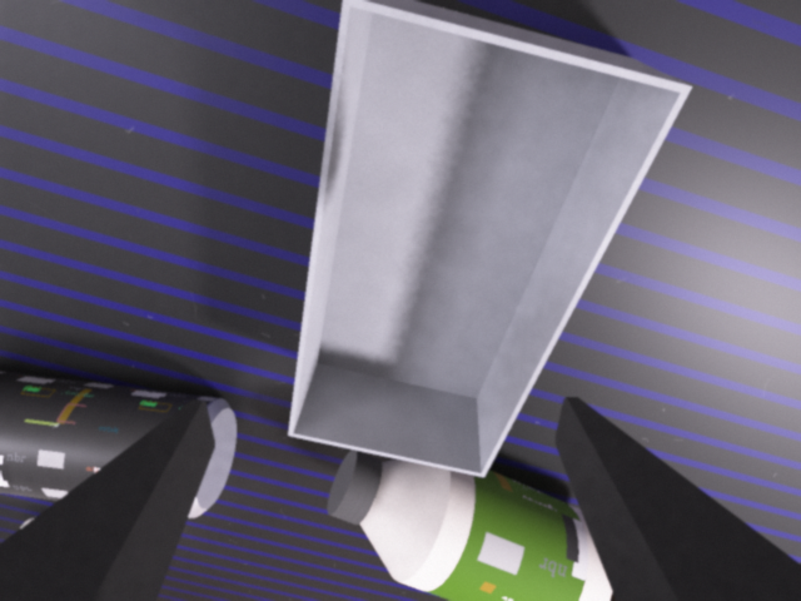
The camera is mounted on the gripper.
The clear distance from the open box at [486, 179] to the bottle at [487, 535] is 0.8 in.
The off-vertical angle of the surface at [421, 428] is 0°.
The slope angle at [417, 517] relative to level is 57°.
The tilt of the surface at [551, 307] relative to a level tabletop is 90°.
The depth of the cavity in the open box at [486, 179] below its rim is 1.6 in.
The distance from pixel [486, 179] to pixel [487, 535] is 5.8 in.
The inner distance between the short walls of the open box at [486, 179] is 5.7 in.
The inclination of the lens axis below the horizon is 55°.
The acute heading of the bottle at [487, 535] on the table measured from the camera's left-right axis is 28°.
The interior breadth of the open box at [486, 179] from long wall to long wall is 3.0 in.
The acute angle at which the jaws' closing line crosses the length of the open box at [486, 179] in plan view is 79°.
